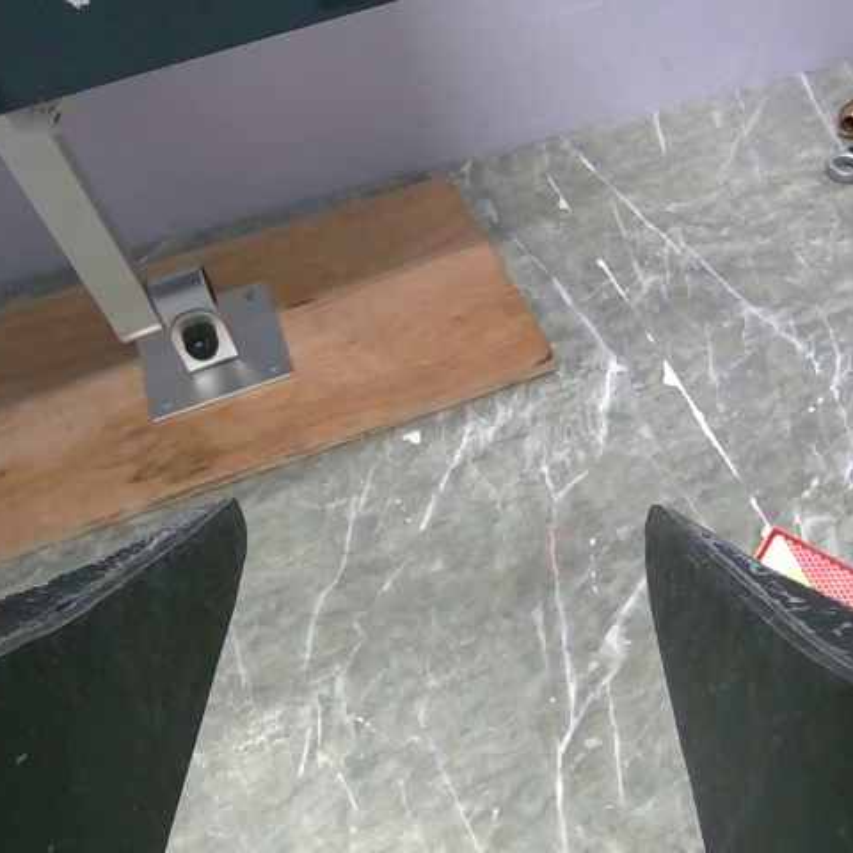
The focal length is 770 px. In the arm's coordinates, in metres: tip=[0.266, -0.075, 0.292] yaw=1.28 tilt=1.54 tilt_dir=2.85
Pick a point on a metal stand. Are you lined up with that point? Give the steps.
Metal stand: at (210, 338)
Going straight down, the gripper lands at: (499, 818)
Offset right in the image ≈ -0.184 m
Offset up in the image ≈ 0.274 m
Image right, in the arm's axes = (cos(yaw), sin(yaw)) = (cos(1.28), sin(1.28)) = (0.287, 0.958)
Image up, in the arm's axes = (-sin(yaw), cos(yaw)) = (-0.958, 0.287)
Move = offset right * image right + offset up * image up = -0.184 * (0.287, 0.958) + 0.274 * (-0.958, 0.287) = (-0.315, -0.098) m
New position = tip + move = (0.266, -0.075) + (-0.315, -0.098) = (-0.049, -0.173) m
Length of the move = sqrt((-0.315)^2 + (-0.098)^2) = 0.330 m
Lined up (within 0.02 m)? 0.330 >= 0.02, so no
